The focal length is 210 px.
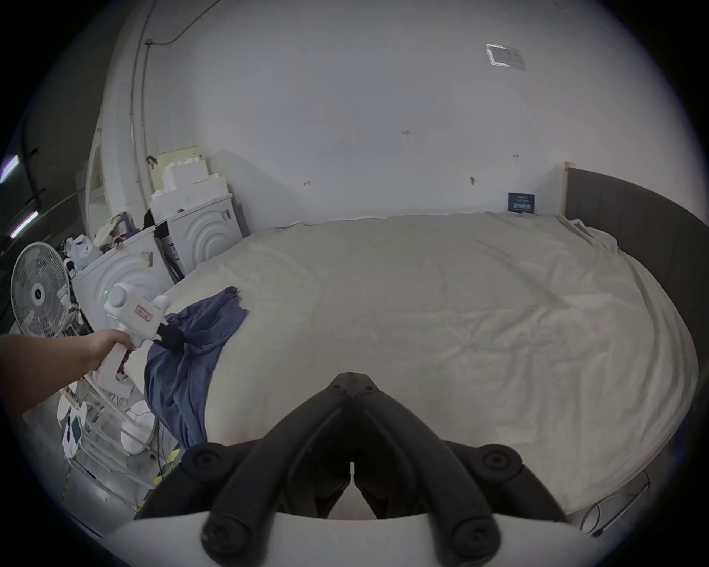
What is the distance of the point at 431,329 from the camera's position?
35.4 cm

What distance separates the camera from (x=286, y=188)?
4.163 ft

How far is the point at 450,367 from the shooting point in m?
0.280

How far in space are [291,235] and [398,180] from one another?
656 millimetres

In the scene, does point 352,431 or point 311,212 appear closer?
point 352,431

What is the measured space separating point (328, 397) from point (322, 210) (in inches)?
52.09

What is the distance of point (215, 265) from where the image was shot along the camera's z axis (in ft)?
2.938

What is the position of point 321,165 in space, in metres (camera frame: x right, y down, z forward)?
(-0.199, -0.716, 1.131)

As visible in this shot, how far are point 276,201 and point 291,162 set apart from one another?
0.304 meters

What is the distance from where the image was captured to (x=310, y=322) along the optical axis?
1.402 ft

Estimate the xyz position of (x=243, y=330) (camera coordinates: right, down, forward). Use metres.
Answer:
(-0.256, 0.109, 0.433)

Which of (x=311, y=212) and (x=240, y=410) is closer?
(x=240, y=410)

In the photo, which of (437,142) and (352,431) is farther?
(437,142)

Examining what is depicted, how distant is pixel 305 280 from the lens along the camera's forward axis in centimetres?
58.7

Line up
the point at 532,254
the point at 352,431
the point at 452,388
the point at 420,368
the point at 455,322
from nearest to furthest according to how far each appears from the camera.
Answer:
the point at 352,431 → the point at 452,388 → the point at 420,368 → the point at 455,322 → the point at 532,254

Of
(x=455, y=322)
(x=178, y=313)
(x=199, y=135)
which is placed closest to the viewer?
(x=455, y=322)

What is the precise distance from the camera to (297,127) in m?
1.029

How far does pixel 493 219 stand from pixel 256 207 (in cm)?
153.0

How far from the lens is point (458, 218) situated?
87.5cm

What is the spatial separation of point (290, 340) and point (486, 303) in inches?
15.84

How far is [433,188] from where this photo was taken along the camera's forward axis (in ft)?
3.366

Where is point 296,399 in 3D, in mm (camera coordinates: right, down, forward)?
(-87, 173, 276)

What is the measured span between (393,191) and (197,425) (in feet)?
4.109
